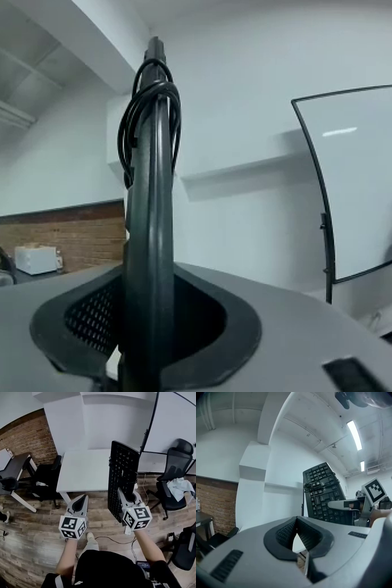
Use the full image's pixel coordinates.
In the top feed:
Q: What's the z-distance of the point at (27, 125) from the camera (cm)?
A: 160.5 cm
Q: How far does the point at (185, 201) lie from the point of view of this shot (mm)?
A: 1081 mm
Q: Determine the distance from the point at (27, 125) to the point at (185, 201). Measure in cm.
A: 261.1 cm
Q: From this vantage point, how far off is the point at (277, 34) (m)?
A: 0.962 m
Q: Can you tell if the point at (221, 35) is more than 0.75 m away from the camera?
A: yes
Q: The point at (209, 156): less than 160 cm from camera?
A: yes
